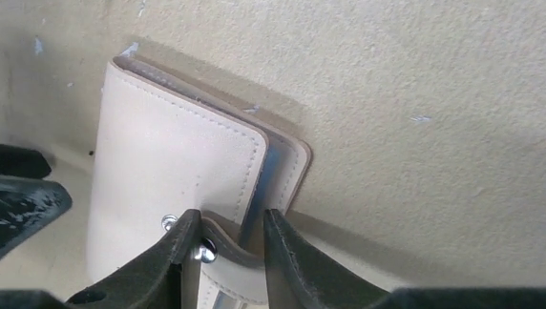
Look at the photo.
(1) How far away from the viewer does pixel 193,246 sit? Tell me briefly.
Solution: 4.5 inches.
(2) What depth would a depth sensor at the camera report for the card holder at 173,154? Answer in a sentence.
Solution: It's 5.8 inches away.
(3) I wonder if pixel 535,12 is further away from the camera than pixel 459,304. (yes/no)
Solution: Yes.
(4) Give me the range from the camera to pixel 290,153. Answer in a sentence.
Solution: I'd estimate 5.7 inches.
(5) What distance separates pixel 119,213 from the camera? Answer in a sentence.
Solution: That's 6.6 inches.
